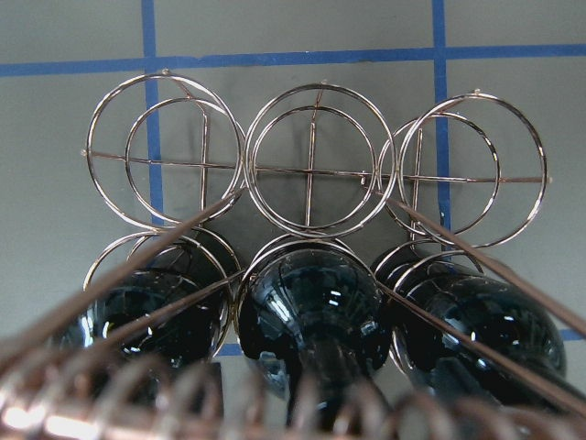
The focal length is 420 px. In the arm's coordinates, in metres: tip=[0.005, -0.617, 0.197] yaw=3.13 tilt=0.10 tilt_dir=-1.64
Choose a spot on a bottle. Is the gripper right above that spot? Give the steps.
Bottle: at (312, 306)
Spot straight below the gripper: (327, 376)
Gap right in the picture ≈ -0.004 m
Gap up in the picture ≈ 0.023 m
Picture right, in the arm's axes = (cos(yaw), sin(yaw)) = (cos(3.13), sin(3.13)) = (-1.000, 0.012)
Picture up, in the arm's axes = (-sin(yaw), cos(yaw)) = (-0.012, -1.000)
Move = gap right × picture right + gap up × picture up = -0.004 × (-1.000, 0.012) + 0.023 × (-0.012, -1.000) = (0.004, -0.023) m
New position = tip + move = (0.005, -0.617) + (0.004, -0.023) = (0.009, -0.640) m
Length of the move = √(0.004² + (-0.023)²) = 0.023 m
Lined up (within 0.02 m)? 0.023 ≥ 0.02, so no
